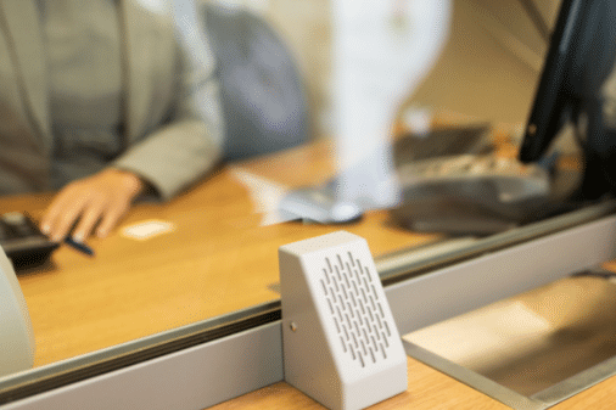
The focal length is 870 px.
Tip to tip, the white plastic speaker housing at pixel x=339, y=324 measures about 14 cm.
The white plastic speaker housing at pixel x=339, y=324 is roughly 9 cm across.
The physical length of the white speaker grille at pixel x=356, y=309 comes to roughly 9 cm.
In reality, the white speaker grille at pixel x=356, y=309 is 4 cm wide.
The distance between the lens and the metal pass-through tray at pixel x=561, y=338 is 86 cm.
